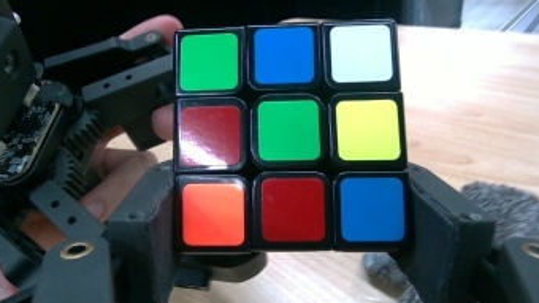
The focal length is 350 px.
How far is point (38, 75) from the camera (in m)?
0.145
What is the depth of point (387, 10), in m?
1.318
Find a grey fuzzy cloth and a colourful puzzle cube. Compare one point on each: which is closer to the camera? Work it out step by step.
Grey fuzzy cloth: pixel (528, 219), depth ≈ 17.0 cm
Colourful puzzle cube: pixel (292, 180), depth ≈ 8.6 cm
Compare the depths: 8.6 < 17.0
Closer to the camera: colourful puzzle cube
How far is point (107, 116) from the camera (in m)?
0.152
